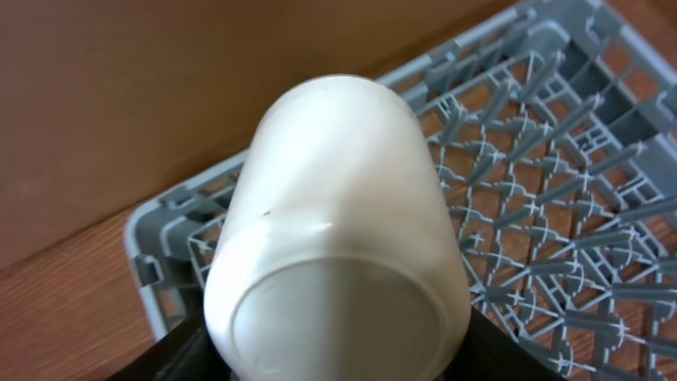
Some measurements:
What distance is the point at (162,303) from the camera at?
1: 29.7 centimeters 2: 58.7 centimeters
1: 29.7 centimeters
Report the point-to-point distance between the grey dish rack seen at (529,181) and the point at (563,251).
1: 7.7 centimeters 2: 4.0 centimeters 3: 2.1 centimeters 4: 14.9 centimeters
1: 7.7 centimeters
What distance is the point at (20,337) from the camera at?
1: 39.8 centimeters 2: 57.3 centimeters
1: 39.8 centimeters
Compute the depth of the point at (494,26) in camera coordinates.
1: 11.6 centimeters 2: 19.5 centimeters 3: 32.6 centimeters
3: 32.6 centimeters
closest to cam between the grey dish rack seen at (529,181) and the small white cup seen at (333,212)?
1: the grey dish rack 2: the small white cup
2: the small white cup
